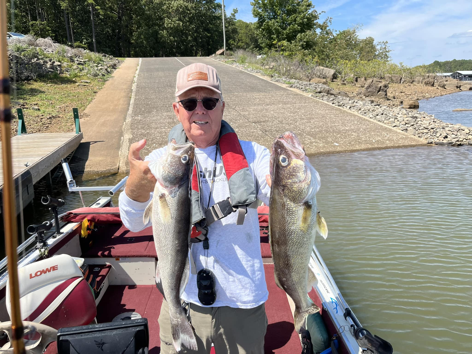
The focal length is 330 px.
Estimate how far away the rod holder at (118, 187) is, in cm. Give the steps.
Edge pixels: (109, 194), (128, 177)
Actual span ~ 34.4 cm
Span in the image = sqrt((128 - 109)**2 + (194 - 177)**2) = 25 px
Depth = focal length * actual span / span in the image = 330 * 34.4 / 25 = 454.1 cm
